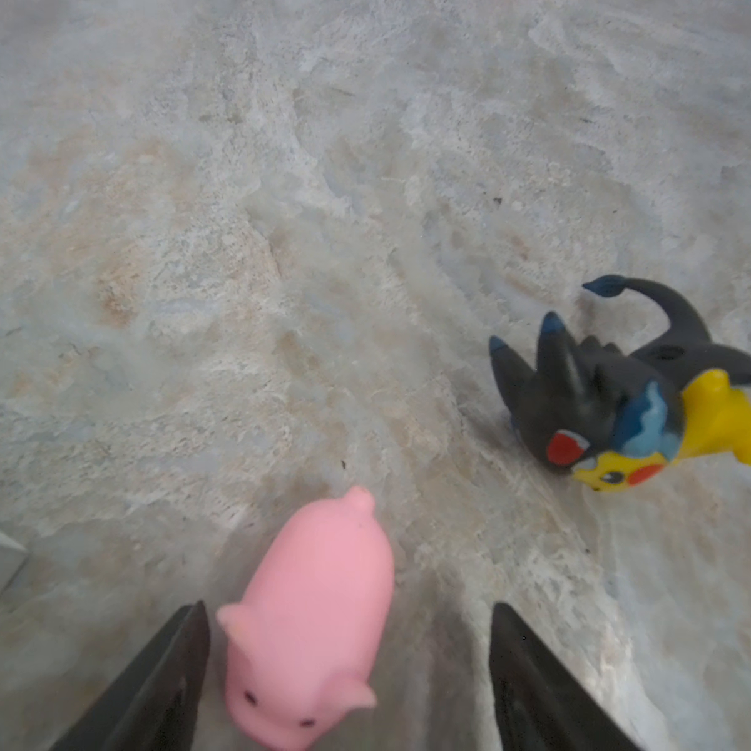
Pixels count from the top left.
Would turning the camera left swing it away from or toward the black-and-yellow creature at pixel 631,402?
away from
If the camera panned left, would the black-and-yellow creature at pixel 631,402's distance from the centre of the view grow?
yes
